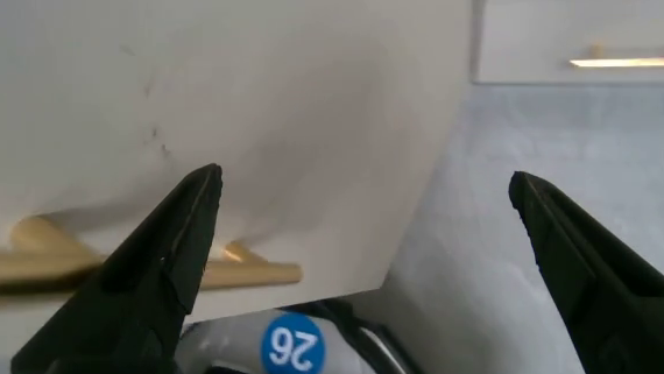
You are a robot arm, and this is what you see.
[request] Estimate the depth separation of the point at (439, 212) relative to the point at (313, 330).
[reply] 22.7 cm
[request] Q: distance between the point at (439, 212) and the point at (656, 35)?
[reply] 41.3 cm
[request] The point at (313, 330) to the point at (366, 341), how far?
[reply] 7.4 cm
